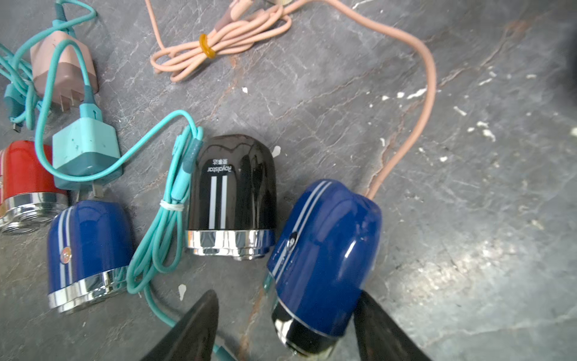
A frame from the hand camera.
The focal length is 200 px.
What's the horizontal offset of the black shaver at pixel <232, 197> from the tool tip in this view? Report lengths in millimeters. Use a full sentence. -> Centering the tool tip on the black shaver at pixel <232, 197> calls for a sideways translation of 30 millimetres to the left.
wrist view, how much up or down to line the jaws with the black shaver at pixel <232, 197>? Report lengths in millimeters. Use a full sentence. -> Looking through the wrist camera, the vertical separation between the gripper's forward line and the black shaver at pixel <232, 197> is 30 millimetres up.
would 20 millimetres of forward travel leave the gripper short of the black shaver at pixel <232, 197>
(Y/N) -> Y
